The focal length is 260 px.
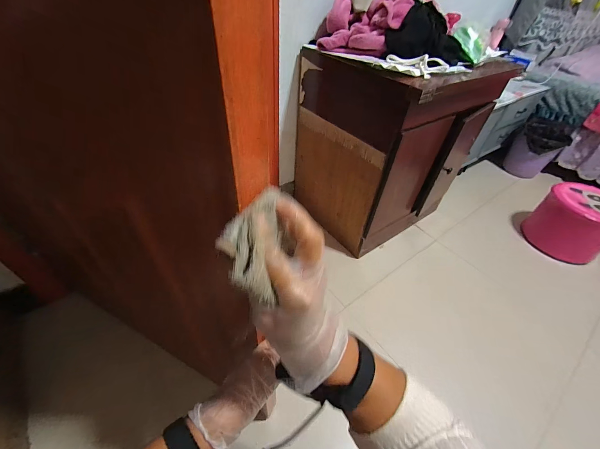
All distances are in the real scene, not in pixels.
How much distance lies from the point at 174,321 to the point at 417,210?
41.86 inches

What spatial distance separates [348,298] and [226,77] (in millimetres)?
1126

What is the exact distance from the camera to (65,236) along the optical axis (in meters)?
0.805

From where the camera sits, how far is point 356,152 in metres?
0.930

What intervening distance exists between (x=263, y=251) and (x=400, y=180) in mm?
878

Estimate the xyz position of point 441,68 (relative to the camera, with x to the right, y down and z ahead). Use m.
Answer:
(0.402, -0.444, 0.751)

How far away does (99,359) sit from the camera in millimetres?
791

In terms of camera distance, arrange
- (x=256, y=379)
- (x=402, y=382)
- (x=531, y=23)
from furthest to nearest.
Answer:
(x=531, y=23) → (x=256, y=379) → (x=402, y=382)

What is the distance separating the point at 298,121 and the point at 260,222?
3.305ft

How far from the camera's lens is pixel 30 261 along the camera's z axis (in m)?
0.782

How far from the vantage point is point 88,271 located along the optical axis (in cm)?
84.0

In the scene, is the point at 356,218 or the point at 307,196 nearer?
the point at 356,218

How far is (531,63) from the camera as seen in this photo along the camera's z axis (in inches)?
62.38

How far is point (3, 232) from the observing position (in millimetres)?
727

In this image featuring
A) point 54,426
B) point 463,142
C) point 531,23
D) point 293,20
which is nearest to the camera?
point 54,426

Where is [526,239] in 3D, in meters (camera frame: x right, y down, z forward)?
(1.190, 0.081, 1.386)

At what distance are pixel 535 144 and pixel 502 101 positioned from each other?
416mm

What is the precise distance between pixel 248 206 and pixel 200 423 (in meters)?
0.275

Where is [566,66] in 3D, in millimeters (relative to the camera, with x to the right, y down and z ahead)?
(1648, -974, 1627)

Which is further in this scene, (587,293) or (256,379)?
(587,293)

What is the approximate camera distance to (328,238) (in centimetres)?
125.3

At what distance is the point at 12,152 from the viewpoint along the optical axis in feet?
2.188
